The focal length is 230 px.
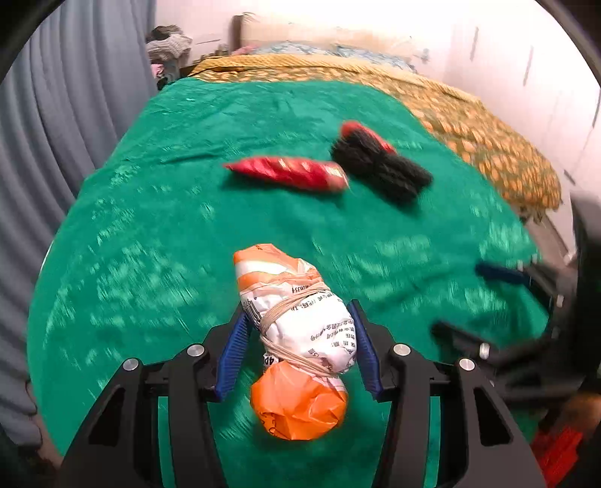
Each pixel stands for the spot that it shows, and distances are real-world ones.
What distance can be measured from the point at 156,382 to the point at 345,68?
4.097 ft

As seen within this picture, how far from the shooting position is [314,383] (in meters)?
0.08

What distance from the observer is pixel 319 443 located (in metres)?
0.10

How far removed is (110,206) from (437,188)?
416 mm

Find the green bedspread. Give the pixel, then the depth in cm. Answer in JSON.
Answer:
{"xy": [150, 233], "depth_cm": 18.4}

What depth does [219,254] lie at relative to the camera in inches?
6.85

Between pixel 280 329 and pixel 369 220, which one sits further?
pixel 369 220

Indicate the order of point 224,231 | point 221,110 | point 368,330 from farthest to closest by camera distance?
point 221,110 > point 224,231 > point 368,330

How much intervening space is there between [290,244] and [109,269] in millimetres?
170

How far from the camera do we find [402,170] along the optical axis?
8.16 inches

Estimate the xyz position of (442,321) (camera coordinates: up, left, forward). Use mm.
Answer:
(-50, -102, 137)

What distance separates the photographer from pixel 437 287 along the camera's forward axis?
0.16m

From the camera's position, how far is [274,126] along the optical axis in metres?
0.33

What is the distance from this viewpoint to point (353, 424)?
10.3 centimetres

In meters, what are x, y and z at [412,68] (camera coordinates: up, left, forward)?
(1.823, -1.117, 1.544)

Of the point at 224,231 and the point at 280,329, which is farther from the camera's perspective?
the point at 224,231

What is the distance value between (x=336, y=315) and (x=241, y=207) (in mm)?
150

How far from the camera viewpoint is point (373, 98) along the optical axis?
47.4 centimetres
